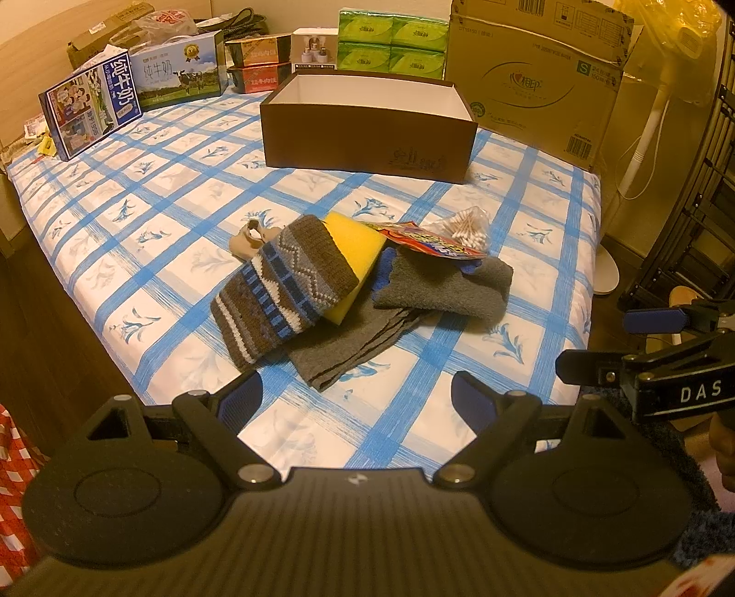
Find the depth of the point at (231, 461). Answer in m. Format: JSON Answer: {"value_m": 0.063}
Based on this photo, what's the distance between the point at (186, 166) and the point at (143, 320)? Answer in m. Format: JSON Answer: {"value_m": 0.357}
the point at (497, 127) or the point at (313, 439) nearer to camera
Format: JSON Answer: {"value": "point at (313, 439)"}
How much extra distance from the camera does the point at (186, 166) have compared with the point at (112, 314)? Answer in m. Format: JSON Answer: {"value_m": 0.219}
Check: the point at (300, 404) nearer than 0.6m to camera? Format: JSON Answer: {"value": true}
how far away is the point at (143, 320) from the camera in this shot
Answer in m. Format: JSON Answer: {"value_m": 0.341}
